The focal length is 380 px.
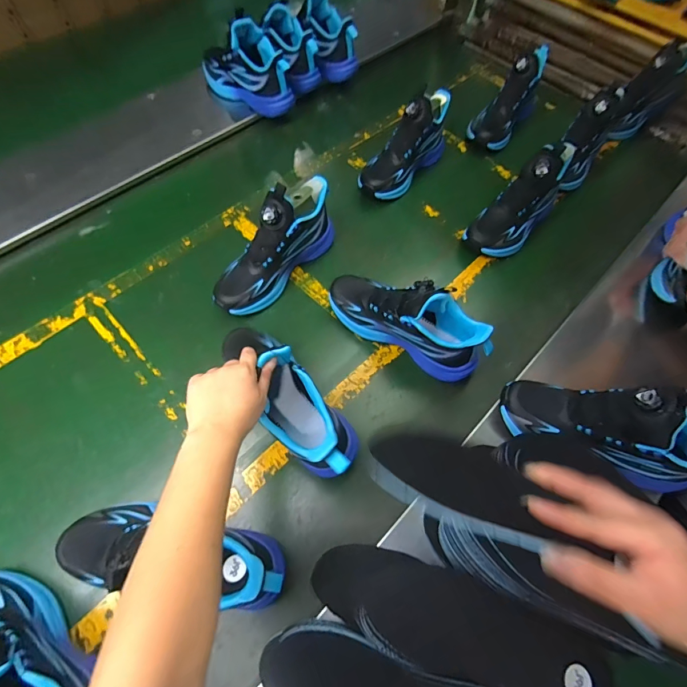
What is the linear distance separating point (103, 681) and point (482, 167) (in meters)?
1.032

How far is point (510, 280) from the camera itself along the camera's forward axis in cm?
73.2

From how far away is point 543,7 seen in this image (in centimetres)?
122.6

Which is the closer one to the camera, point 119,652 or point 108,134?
point 119,652

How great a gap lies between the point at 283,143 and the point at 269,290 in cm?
48.0

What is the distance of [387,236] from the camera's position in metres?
0.759

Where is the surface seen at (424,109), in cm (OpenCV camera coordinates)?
(15.7, -45.4, 74.2)

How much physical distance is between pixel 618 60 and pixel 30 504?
5.731 ft

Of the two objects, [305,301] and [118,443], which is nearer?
[118,443]

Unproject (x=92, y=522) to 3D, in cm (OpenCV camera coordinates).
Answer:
(-29.3, 21.0, 44.6)

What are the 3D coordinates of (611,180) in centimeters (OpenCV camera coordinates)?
(80.2, -48.7, 112.7)

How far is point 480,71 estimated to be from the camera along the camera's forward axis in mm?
1105

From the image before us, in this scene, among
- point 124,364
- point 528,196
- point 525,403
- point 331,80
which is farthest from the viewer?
point 331,80

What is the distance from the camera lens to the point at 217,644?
0.442 meters

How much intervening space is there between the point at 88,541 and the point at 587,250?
1.029 meters

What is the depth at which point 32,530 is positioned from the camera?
48.8 centimetres

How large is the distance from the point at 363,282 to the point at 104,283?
0.461 meters

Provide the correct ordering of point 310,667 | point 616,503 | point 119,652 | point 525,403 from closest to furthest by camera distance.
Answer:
point 119,652 → point 616,503 → point 310,667 → point 525,403

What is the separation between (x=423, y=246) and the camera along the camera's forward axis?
755 mm

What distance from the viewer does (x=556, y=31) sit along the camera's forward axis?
3.969ft

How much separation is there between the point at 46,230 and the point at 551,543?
90.6 centimetres

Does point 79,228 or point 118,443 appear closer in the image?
point 118,443

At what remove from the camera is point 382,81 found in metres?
1.034
